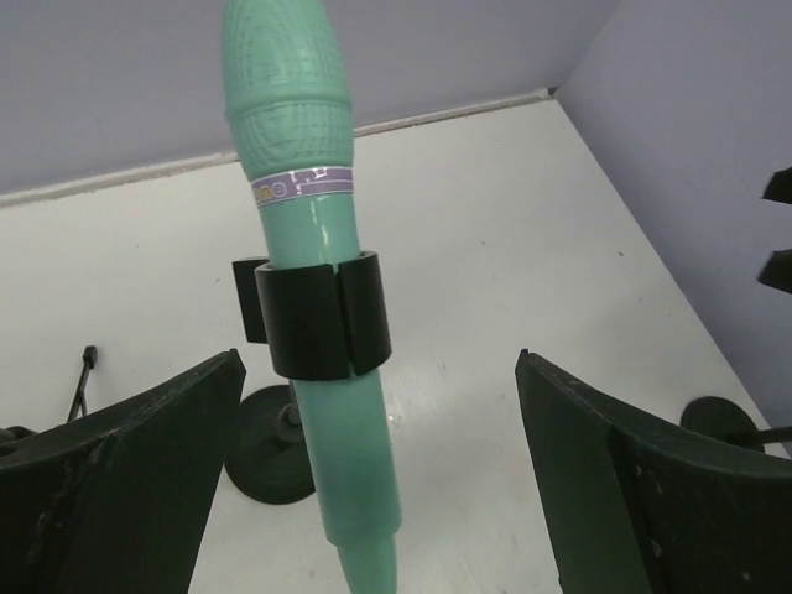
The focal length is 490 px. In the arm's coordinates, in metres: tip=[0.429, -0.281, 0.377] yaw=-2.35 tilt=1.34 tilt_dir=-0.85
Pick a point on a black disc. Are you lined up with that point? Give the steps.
Black disc: pixel (267, 464)
Where the gripper would land if lowered straight down: (358, 388)
Offset right in the picture ≈ -0.014 m
Offset up in the picture ≈ 0.013 m (measured parallel to the ground, though from here the point appears below the landing spot)
Picture right, in the arm's axes = (cos(yaw), sin(yaw)) = (cos(-2.35), sin(-2.35)) = (-0.703, -0.711)
Picture up, in the arm's axes = (-sin(yaw), cos(yaw)) = (0.711, -0.703)
Move = offset right × picture right + offset up × picture up = -0.014 × (-0.703, -0.711) + 0.013 × (0.711, -0.703) = (0.019, 0.001) m
New position = tip + move = (0.429, -0.281) + (0.019, 0.001) = (0.448, -0.280) m
Distance to move = √(0.019² + 0.001²) = 0.019 m
Lined up (within 0.02 m)? 0.019 < 0.02, so yes
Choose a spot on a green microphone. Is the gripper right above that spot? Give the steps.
Green microphone: pixel (285, 77)
Where the gripper would land if lowered straight down: (358, 388)
Offset right in the picture ≈ -0.039 m
Offset up in the picture ≈ 0.087 m
Picture right, in the arm's axes = (cos(yaw), sin(yaw)) = (cos(-2.35), sin(-2.35)) = (-0.703, -0.711)
Picture up, in the arm's axes = (-sin(yaw), cos(yaw)) = (0.711, -0.703)
Move = offset right × picture right + offset up × picture up = -0.039 × (-0.703, -0.711) + 0.087 × (0.711, -0.703) = (0.089, -0.033) m
New position = tip + move = (0.429, -0.281) + (0.089, -0.033) = (0.518, -0.314) m
Distance to move = √(0.089² + (-0.033)²) = 0.095 m
Lined up (within 0.02 m)? 0.095 ≥ 0.02, so no
